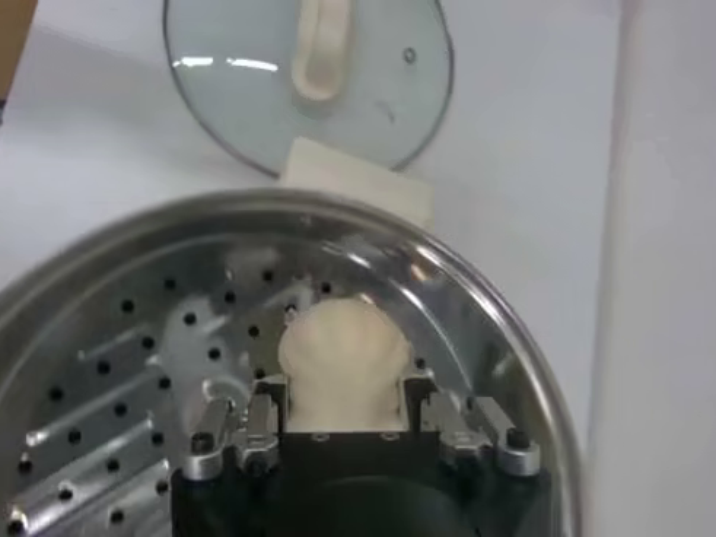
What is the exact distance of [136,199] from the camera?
1.288 ft

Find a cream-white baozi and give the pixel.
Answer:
(346,352)

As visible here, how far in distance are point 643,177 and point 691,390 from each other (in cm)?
22.5

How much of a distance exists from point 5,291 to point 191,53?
32.7cm

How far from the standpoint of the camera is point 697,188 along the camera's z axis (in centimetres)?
49.3

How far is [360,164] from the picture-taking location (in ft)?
0.989

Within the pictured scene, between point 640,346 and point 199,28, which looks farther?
point 640,346

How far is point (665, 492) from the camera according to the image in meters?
0.455

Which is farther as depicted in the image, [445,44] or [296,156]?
[445,44]

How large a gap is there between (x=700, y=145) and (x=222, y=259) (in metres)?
0.491

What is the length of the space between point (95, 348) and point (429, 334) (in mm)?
180

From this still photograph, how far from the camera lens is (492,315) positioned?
0.241 m

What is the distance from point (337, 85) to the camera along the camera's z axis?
0.436 metres

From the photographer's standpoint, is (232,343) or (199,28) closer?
(232,343)

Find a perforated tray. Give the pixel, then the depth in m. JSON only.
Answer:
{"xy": [101, 425], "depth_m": 0.234}

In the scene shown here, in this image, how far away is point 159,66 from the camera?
1.364ft

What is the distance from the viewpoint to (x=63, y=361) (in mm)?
232

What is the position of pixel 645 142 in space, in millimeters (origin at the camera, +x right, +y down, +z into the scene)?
(311, -137, 549)

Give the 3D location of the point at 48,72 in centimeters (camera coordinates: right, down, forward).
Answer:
(-26.0, -16.5, 38.7)
